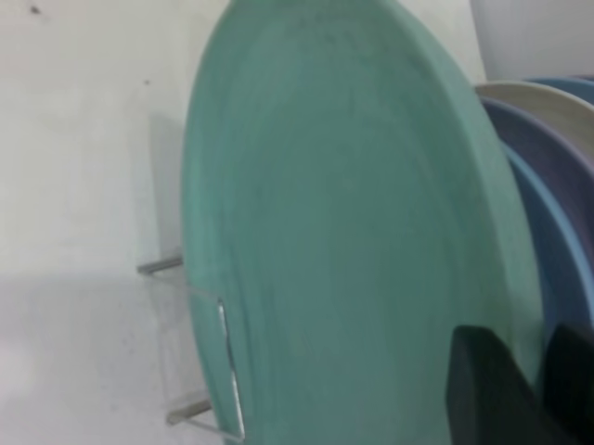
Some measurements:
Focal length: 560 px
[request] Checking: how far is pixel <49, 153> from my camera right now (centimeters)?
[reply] The depth is 31.5 cm.
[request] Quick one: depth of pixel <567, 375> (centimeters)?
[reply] Estimated at 11.7 cm.
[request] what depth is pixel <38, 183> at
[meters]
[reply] Pixel <38, 183> sits about 0.310 m away.
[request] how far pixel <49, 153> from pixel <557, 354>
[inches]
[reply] Roughly 11.0 in in a straight line.
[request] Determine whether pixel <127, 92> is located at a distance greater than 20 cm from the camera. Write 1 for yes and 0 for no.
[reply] 1
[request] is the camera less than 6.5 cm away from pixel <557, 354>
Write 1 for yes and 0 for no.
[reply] 0
